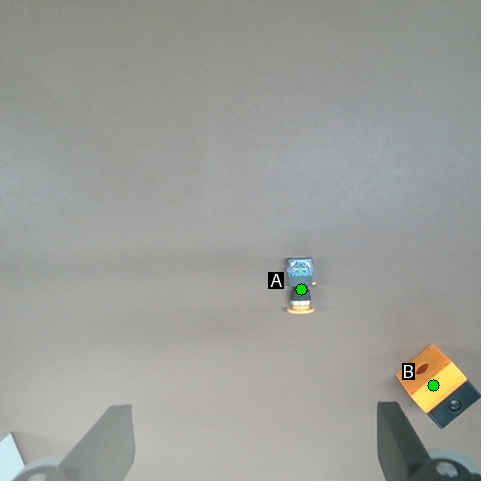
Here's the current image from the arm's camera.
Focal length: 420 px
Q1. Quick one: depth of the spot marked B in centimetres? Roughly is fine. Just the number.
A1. 54

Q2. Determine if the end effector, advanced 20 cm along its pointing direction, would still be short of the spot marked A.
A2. Yes.

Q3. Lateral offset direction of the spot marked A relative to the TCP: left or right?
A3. right

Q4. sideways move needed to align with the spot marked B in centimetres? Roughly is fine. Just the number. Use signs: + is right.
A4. +21

